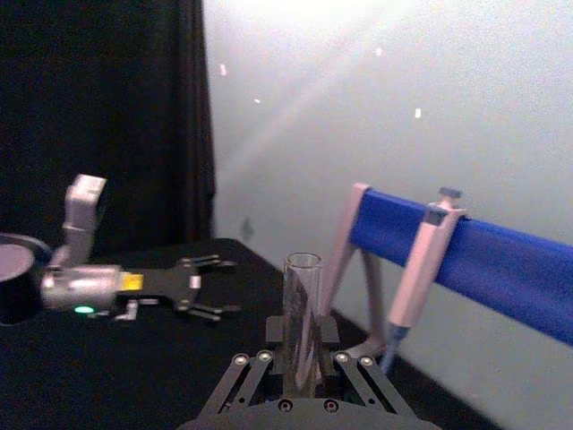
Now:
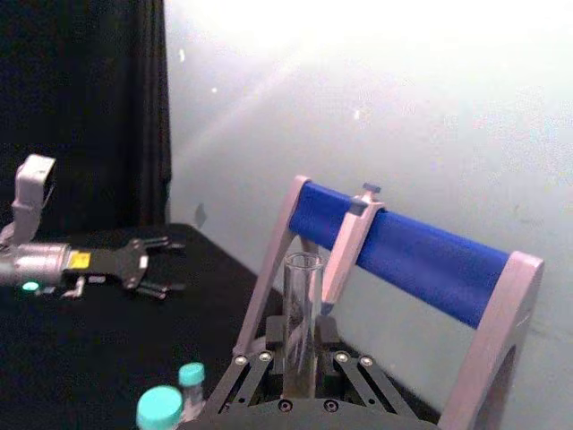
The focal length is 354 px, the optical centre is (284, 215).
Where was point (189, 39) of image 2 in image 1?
[230, 53]
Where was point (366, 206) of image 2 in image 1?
[445, 214]
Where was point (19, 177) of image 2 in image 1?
[69, 198]
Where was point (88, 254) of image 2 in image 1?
[139, 276]
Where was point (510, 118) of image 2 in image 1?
out of view
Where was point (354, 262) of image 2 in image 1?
[433, 278]
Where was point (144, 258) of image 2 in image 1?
[196, 278]
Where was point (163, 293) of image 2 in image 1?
[217, 315]
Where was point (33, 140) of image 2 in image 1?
[85, 162]
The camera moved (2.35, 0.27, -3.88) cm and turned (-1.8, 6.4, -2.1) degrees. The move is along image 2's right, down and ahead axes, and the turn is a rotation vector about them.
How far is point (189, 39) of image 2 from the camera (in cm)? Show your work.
Same point in image 1: (230, 53)
Lens distortion: small
With the camera's turn undone = (230, 53) rotated by (1.8, -6.4, 2.1) degrees = (194, 33)
Disparity in y = 33 - 39 = -6 px, too small to triangulate
Depth by eye ≈ 88.6 cm
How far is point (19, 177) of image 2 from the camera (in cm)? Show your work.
Same point in image 1: (69, 198)
Lens distortion: small
With the camera's turn undone = (69, 198) rotated by (1.8, -6.4, 2.1) degrees = (11, 176)
Disparity in x = 11 - 19 = -8 px, too small to triangulate
Depth by eye ≈ 34.4 cm
